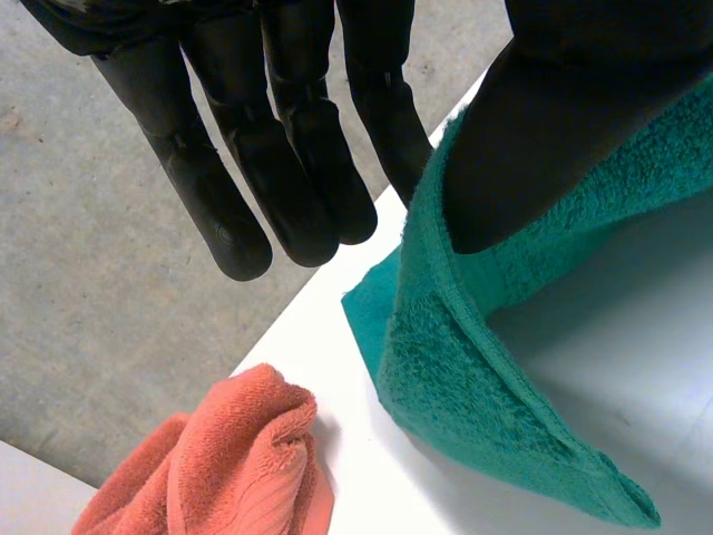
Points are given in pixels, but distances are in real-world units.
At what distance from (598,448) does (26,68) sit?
67.6cm

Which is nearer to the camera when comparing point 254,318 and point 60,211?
point 60,211

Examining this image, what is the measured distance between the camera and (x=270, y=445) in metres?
0.25

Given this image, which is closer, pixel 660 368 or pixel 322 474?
pixel 660 368

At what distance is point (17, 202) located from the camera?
529 millimetres

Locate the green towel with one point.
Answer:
(468, 368)

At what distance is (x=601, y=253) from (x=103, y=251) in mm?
569

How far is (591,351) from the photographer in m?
0.21

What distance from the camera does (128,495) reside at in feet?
1.23

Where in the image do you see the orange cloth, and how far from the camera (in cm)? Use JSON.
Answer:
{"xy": [224, 467], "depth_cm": 26.9}

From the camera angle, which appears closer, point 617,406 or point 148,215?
point 617,406

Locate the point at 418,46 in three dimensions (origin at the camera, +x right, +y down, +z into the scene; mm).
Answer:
(95, -354, 683)

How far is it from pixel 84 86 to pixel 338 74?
335mm

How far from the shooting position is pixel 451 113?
706 mm

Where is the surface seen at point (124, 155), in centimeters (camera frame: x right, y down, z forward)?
(-30.2, -15.0, 56.2)

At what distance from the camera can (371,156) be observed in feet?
2.23

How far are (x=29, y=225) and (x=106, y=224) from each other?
0.09 meters

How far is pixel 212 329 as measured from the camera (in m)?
0.63

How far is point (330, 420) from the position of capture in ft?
1.13
